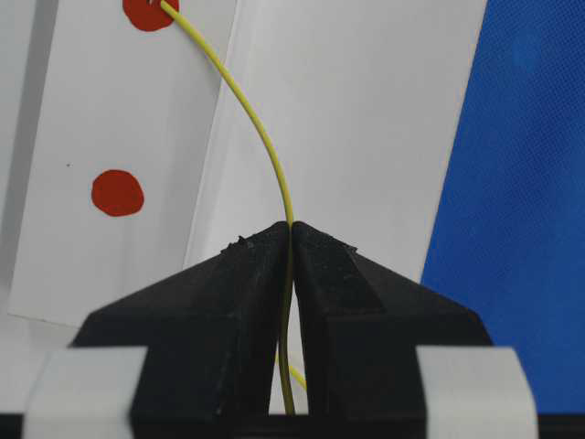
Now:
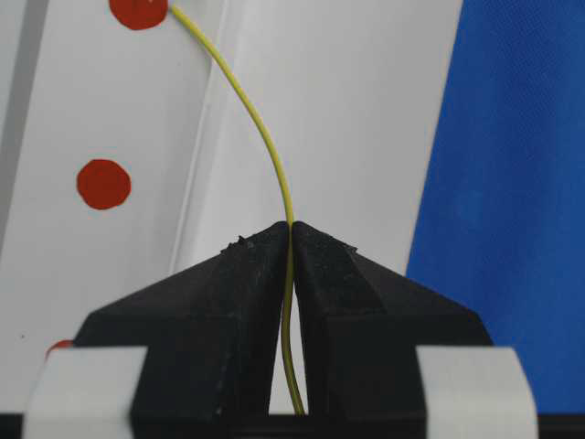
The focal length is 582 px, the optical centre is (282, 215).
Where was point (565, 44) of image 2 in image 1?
out of view
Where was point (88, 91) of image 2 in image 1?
out of view
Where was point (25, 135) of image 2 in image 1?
out of view
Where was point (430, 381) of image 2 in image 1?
on the gripper
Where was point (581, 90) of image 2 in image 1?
out of view
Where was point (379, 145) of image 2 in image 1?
out of view
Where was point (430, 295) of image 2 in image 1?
on the gripper
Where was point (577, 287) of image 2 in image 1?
out of view
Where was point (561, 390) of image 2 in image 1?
out of view
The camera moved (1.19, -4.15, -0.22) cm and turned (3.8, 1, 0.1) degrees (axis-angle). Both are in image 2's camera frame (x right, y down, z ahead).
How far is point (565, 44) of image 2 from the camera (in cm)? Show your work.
Same point in image 1: out of view, so can't triangulate
Depth ≈ 22.7 cm
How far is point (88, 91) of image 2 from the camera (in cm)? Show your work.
Same point in image 1: out of view, so can't triangulate
Depth ≈ 17.6 cm
